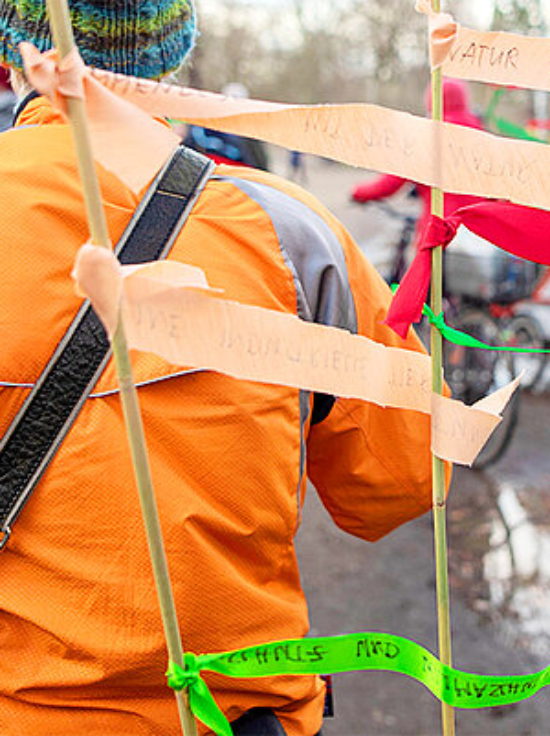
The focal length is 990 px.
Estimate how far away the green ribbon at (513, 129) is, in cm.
632.4
